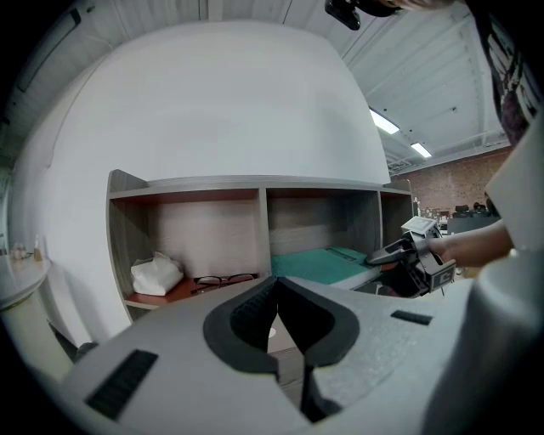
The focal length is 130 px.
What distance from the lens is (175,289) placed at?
0.720 feet

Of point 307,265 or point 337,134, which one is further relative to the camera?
point 337,134

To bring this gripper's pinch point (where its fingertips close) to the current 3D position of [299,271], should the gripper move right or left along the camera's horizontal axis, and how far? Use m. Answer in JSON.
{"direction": "right", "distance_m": 0.043}

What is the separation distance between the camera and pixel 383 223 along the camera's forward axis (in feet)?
1.520

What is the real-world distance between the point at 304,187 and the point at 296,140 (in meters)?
0.228

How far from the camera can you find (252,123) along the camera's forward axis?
0.335 m

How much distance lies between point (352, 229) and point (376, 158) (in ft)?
1.293

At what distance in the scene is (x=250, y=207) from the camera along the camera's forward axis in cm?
32.8

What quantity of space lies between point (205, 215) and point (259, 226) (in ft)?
0.546

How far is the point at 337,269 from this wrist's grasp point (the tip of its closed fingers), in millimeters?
186

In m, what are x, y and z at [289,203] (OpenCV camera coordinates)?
(0.042, -0.036, 0.359)

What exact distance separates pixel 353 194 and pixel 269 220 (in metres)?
0.252

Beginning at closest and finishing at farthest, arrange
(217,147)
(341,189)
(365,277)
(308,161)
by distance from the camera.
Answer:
(365,277)
(341,189)
(217,147)
(308,161)

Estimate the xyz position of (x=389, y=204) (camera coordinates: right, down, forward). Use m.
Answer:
(0.487, -0.049, 0.433)

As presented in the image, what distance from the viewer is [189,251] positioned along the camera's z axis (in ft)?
0.940

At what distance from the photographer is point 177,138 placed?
11.08 inches

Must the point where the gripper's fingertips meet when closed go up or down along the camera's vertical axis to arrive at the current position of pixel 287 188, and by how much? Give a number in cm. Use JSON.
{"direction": "up", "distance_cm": 10.4}

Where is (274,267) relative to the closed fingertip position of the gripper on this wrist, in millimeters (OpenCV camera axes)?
(-7, 62, 165)

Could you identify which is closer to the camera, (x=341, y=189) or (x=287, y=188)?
(x=287, y=188)

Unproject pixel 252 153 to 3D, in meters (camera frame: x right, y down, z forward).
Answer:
(-0.063, -0.176, 0.334)

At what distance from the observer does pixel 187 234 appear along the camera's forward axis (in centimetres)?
28.7

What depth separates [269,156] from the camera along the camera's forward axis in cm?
34.6

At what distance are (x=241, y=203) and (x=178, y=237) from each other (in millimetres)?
189

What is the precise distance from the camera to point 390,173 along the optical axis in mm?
3608

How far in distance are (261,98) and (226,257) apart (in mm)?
509

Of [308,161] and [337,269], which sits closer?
[337,269]

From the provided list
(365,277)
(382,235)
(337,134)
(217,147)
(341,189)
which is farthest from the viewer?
(382,235)
